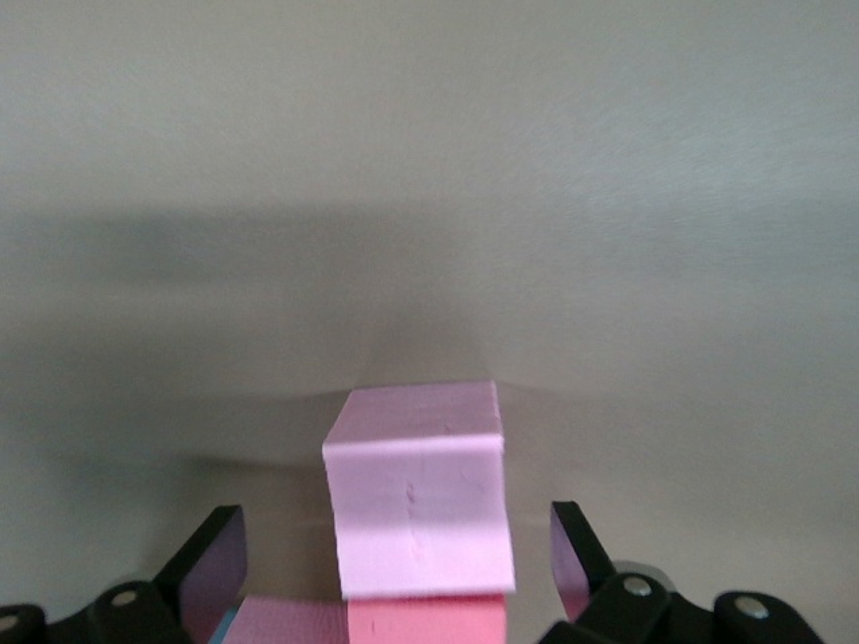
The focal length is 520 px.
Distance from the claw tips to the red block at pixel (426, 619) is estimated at 5.7 cm.
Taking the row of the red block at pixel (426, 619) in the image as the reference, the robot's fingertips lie above it.
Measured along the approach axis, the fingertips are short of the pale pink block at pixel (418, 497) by 1.7 cm.
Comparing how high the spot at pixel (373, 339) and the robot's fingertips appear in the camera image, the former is higher.
